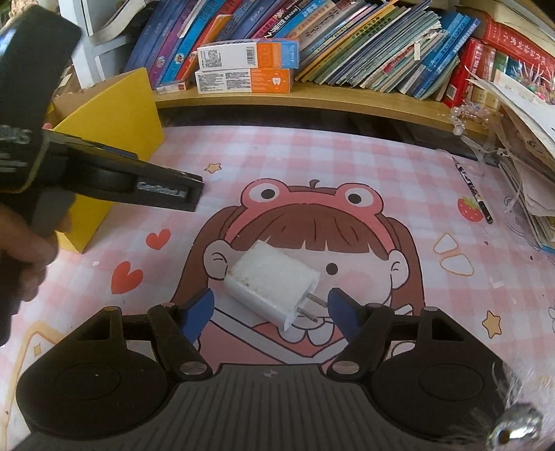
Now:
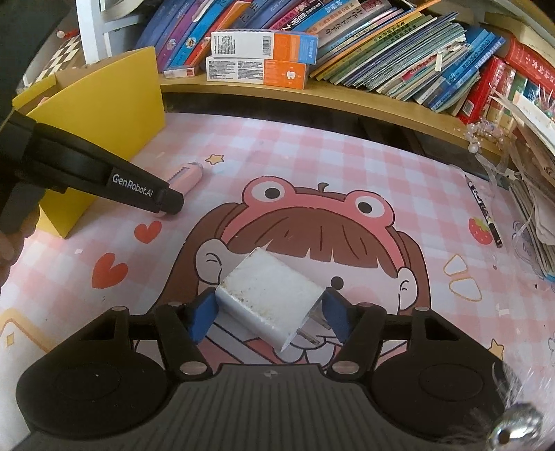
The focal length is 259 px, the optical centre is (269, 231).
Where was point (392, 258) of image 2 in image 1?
[382, 242]
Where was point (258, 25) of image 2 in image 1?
[240, 35]
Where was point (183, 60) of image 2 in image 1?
[174, 75]
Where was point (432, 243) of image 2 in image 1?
[421, 225]
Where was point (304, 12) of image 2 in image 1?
[283, 19]
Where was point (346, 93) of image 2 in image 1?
[331, 91]
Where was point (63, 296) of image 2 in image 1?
[85, 304]
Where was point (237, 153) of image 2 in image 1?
[233, 160]
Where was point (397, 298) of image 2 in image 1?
[389, 278]
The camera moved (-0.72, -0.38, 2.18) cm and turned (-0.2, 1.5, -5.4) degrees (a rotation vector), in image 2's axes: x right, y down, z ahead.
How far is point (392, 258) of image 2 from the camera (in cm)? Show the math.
In image 1: (382, 242)
Lens distortion: too large to triangulate
Depth by eye ≈ 19.2 cm
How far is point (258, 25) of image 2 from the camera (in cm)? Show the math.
In image 1: (240, 35)
Lens distortion: too large to triangulate
Depth by eye ≈ 29.8 cm
